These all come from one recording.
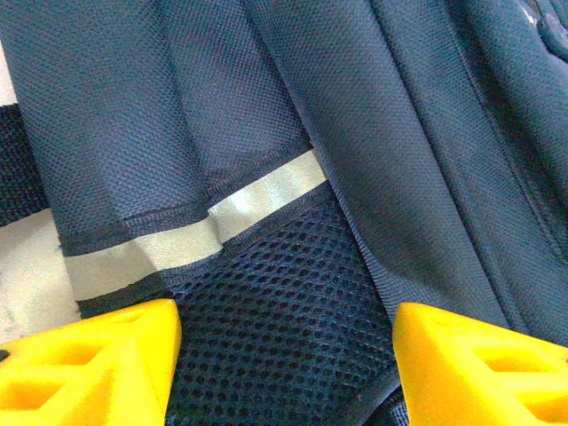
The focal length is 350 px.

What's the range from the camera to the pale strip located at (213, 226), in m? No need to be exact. approximately 0.10 m
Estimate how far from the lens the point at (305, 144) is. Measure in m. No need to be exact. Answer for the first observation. approximately 0.11 m
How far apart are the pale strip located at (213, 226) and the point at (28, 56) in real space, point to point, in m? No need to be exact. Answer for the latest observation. approximately 0.06 m
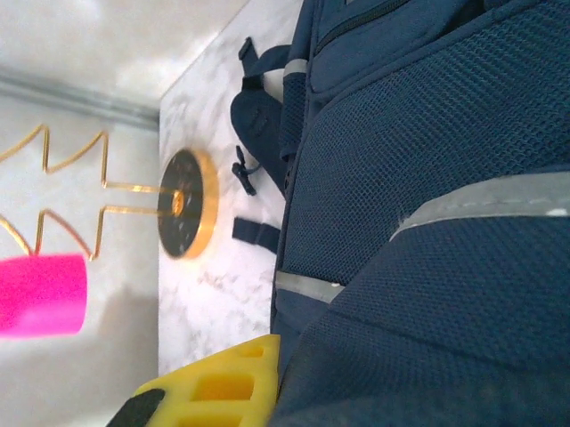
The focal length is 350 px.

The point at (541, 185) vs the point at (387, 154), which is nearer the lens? the point at (541, 185)
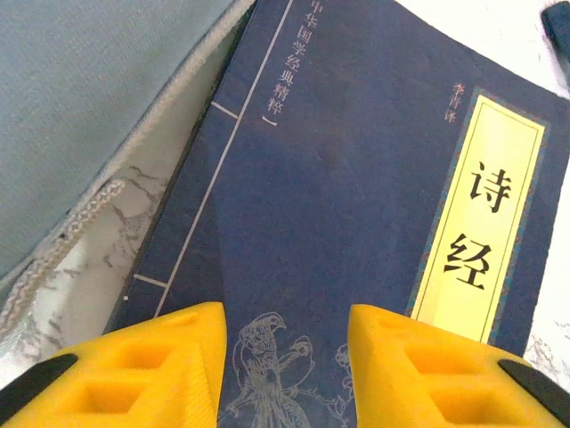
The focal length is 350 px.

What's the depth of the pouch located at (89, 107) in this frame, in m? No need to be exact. approximately 0.06 m
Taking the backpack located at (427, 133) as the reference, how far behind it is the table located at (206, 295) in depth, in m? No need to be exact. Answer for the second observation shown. approximately 0.32 m
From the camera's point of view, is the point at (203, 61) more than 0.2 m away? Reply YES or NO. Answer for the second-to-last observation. YES
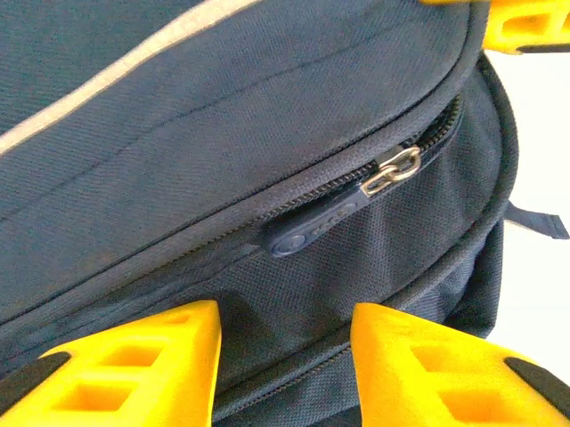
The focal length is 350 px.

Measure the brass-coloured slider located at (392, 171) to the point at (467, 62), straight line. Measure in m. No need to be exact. approximately 0.03 m
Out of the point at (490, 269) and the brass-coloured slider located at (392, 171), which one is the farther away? the point at (490, 269)
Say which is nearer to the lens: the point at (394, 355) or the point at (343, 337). the point at (394, 355)
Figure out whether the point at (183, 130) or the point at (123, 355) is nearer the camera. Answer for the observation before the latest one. the point at (123, 355)
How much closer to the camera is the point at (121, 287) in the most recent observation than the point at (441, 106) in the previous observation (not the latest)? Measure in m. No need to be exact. 0.04 m
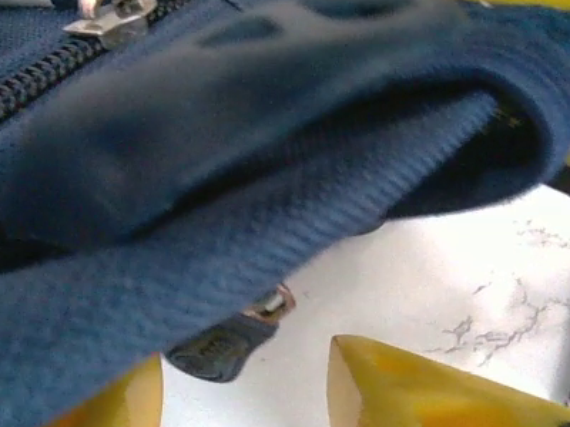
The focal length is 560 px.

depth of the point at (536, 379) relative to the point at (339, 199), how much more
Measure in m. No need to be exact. approximately 0.19 m
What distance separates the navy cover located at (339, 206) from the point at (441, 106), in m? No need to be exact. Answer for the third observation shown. approximately 0.05 m
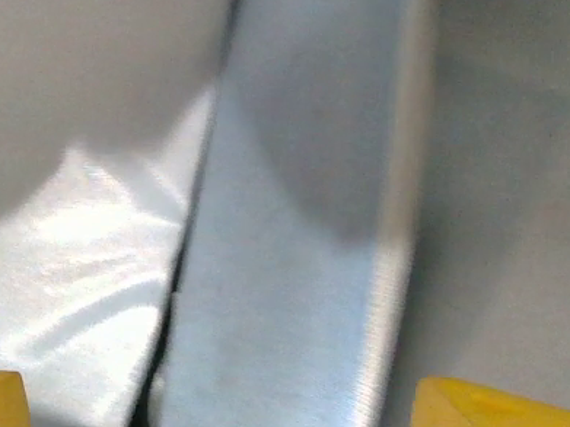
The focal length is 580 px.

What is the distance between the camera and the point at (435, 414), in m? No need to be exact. approximately 0.09 m
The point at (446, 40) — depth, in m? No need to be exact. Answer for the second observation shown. approximately 0.14 m
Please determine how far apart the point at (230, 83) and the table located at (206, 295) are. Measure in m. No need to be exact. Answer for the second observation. approximately 0.27 m
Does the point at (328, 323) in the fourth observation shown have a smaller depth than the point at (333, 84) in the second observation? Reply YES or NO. YES
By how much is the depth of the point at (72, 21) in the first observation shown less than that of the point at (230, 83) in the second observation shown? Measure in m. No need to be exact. 0.36 m
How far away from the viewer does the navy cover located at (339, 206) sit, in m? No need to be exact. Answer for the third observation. approximately 0.11 m
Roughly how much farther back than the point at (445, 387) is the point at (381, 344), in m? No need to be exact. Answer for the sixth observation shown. approximately 0.04 m
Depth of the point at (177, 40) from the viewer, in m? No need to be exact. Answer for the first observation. approximately 0.10 m
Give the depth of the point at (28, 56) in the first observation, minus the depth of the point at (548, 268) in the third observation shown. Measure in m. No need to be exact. -0.10 m
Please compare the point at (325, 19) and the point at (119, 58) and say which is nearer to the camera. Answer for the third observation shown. the point at (119, 58)
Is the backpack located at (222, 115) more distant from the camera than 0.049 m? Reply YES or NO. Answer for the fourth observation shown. YES
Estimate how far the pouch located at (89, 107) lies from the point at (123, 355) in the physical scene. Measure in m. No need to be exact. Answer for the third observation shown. approximately 0.05 m
